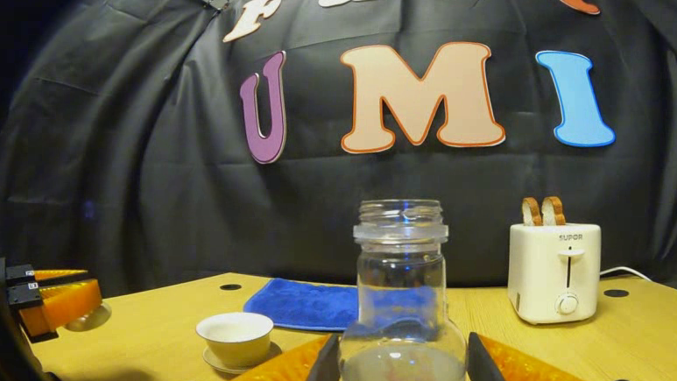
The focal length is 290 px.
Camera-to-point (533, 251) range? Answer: Approx. 30.4 centimetres.
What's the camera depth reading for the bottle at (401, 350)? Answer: Approx. 9.3 centimetres.
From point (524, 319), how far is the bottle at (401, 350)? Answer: Approx. 34.7 centimetres.
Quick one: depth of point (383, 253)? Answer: Approx. 10.6 centimetres.
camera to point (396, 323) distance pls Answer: Approx. 10.1 centimetres.
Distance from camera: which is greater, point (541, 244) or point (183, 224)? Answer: Point (183, 224).
